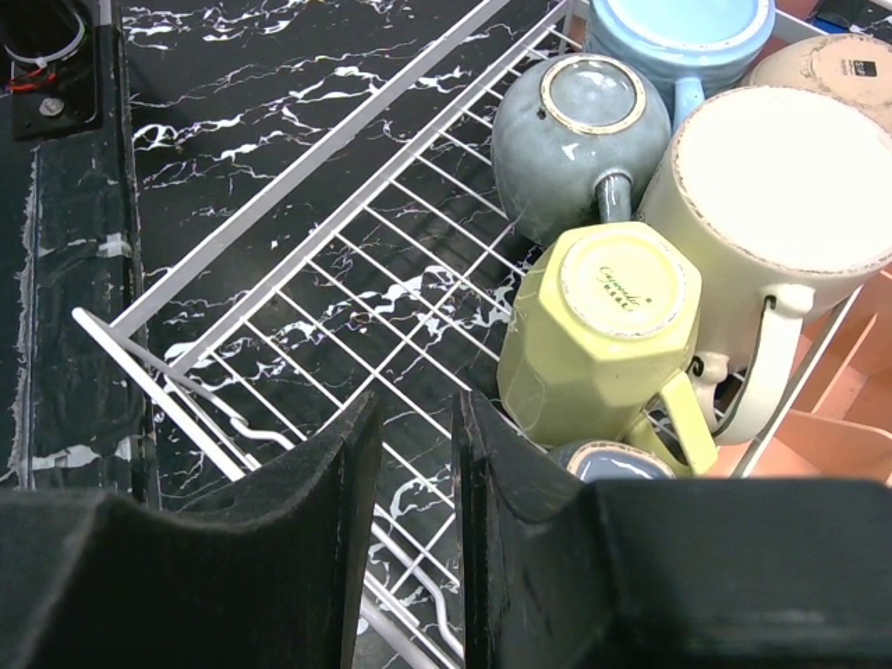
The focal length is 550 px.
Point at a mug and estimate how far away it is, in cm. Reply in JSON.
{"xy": [775, 209], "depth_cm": 21.5}
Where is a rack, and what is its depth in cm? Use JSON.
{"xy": [456, 291], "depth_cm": 38.2}
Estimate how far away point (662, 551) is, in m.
0.03
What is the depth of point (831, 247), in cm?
20.8
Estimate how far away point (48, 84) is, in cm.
46.4
